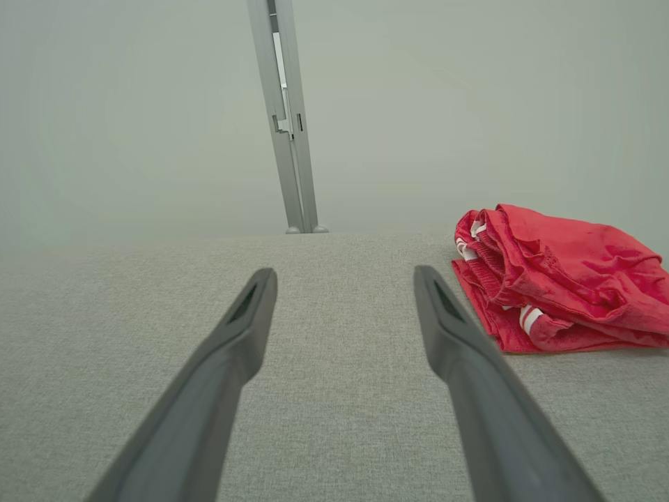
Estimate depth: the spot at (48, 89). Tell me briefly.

Approximately 74.2 cm.

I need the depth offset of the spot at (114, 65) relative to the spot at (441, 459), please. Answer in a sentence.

I'd say 48.2 cm.

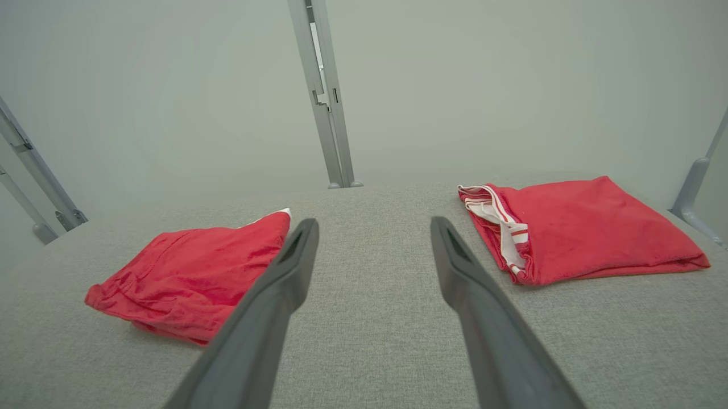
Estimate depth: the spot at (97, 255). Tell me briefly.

Approximately 42.2 cm.

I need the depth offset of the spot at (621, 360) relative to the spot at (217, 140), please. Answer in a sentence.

I'd say -60.2 cm.

